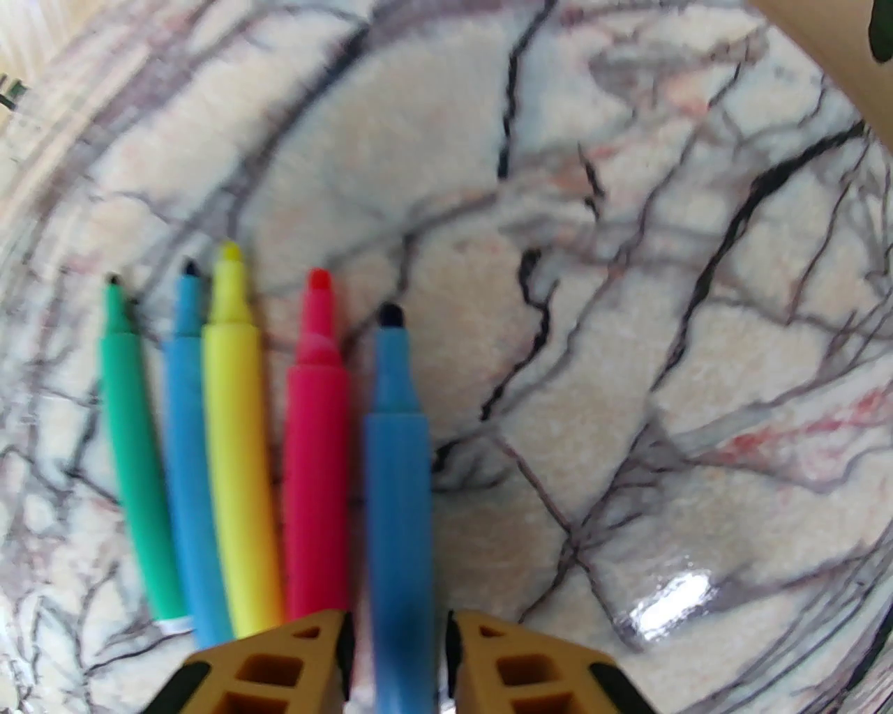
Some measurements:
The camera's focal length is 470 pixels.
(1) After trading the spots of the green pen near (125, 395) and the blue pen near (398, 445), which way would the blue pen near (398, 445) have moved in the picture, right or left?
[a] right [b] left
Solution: [b]
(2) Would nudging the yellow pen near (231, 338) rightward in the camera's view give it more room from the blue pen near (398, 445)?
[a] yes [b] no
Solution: [b]
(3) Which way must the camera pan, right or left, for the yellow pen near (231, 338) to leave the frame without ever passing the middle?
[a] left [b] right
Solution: [b]
